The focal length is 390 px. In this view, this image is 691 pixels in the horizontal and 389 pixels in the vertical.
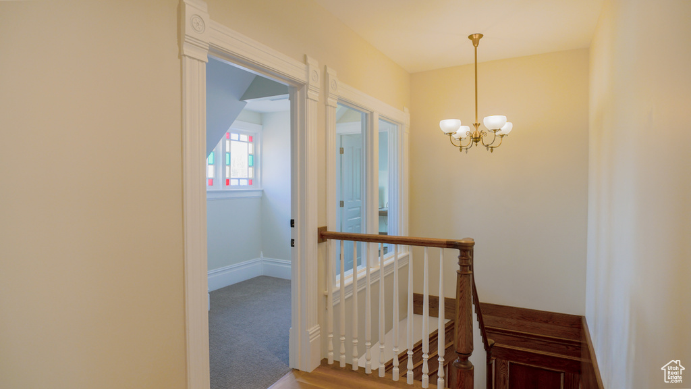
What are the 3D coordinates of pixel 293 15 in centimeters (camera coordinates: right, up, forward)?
(-34, 116, 253)

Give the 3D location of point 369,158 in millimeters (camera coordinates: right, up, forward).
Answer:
(227, 342, 3717)

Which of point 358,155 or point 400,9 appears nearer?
point 400,9

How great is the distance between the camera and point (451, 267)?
432cm

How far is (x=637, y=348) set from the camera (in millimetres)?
1752

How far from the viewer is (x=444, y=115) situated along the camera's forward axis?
4.39m

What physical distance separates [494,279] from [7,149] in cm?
409

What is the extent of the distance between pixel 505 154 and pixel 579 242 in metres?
1.11

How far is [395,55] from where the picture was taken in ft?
12.9

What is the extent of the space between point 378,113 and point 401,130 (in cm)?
71

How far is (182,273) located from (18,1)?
1169 mm

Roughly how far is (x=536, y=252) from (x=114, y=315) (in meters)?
3.75

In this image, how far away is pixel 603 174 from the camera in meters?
2.82

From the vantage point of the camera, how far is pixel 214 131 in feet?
11.4

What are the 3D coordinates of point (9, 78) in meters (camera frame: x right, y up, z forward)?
(-1.06, 0.37, 1.23)

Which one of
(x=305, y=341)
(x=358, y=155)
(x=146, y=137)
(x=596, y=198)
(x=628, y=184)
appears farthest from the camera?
(x=358, y=155)

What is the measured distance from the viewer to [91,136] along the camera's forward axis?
1.45 m

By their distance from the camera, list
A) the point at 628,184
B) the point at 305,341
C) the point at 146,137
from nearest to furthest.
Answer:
the point at 146,137 → the point at 628,184 → the point at 305,341

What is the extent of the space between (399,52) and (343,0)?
1239 mm

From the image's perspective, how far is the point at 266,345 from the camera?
3100 mm

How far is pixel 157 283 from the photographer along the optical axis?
1704 mm

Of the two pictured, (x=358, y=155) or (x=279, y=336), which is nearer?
(x=279, y=336)
